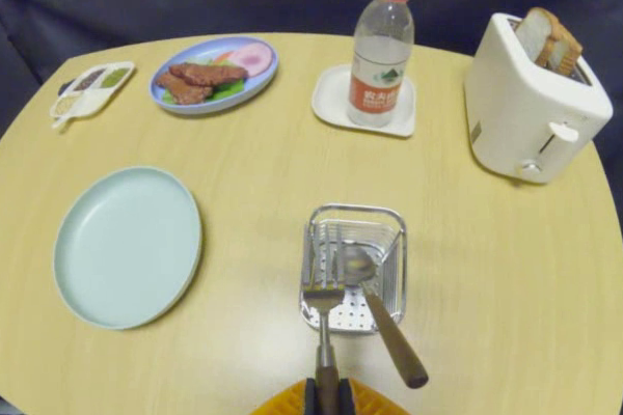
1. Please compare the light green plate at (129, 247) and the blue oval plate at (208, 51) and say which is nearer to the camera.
light green plate
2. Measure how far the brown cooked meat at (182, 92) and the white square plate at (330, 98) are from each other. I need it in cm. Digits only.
21.8
